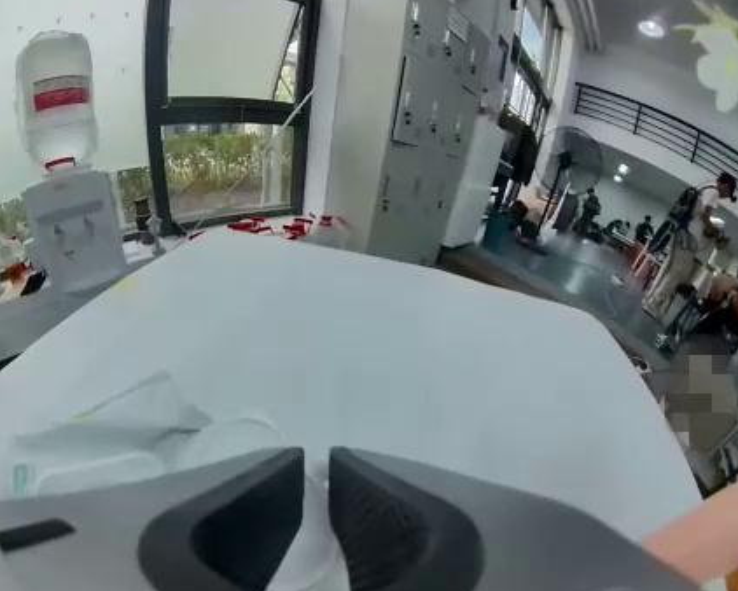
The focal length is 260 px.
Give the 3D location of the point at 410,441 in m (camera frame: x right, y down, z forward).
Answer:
(0.031, 0.100, 0.168)

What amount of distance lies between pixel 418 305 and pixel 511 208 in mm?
3697

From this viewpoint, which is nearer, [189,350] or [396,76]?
[189,350]

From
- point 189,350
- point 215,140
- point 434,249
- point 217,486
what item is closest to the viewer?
point 217,486

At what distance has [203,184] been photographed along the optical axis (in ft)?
4.476

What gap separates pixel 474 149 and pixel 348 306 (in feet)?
6.515

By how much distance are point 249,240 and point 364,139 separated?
1178 millimetres

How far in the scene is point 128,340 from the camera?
0.566 feet

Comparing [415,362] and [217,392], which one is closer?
[217,392]

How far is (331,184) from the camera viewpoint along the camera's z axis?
157.2 centimetres

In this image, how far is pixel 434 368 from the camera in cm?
23.6

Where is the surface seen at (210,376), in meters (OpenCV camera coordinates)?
(-0.118, 0.062, 0.169)

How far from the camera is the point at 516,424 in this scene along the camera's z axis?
7.83 inches

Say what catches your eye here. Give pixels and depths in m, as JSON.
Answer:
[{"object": "rounded white lid", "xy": [222, 438], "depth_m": 0.132}]

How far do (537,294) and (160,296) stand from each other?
94.30 inches

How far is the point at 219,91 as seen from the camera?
45.32 inches

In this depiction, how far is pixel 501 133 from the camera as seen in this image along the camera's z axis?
1897 millimetres

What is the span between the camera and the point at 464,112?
1513 mm
